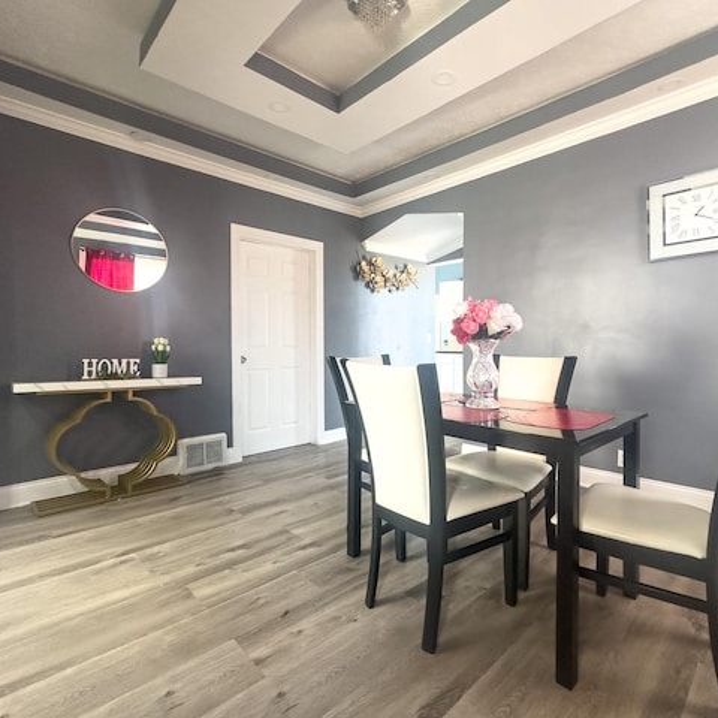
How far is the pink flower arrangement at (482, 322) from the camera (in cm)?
190.0
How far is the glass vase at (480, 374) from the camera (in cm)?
202.5
